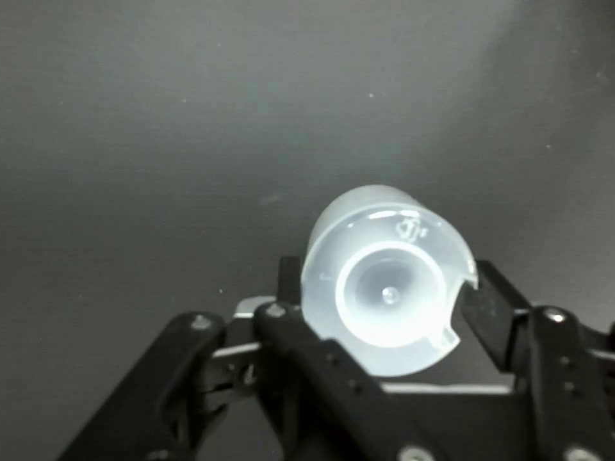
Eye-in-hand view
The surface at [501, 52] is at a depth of 20.6 cm.
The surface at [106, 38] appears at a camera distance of 20.1 cm.
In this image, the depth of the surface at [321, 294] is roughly 16.1 cm.
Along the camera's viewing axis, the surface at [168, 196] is 21.9 cm out.
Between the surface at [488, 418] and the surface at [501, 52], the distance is 17.0 cm.
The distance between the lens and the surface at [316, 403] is 8.7 cm.
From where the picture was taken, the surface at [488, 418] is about 8.9 cm away.
